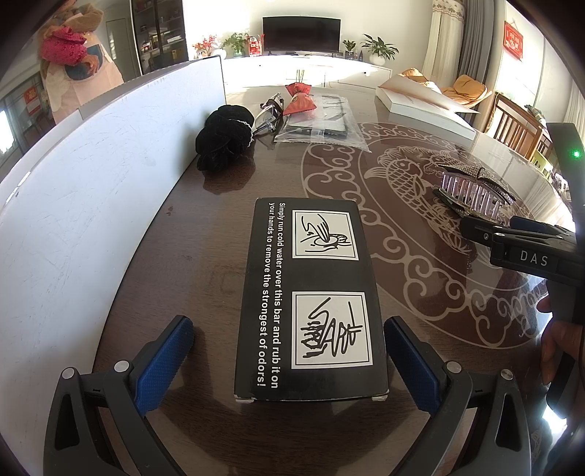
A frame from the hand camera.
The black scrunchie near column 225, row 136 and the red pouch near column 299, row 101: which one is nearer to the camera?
the black scrunchie
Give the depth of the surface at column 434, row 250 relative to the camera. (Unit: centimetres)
about 14.2cm
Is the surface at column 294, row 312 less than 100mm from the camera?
yes
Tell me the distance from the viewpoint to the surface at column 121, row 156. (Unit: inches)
about 4.3in
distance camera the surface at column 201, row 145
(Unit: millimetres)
about 184mm
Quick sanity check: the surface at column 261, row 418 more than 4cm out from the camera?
yes
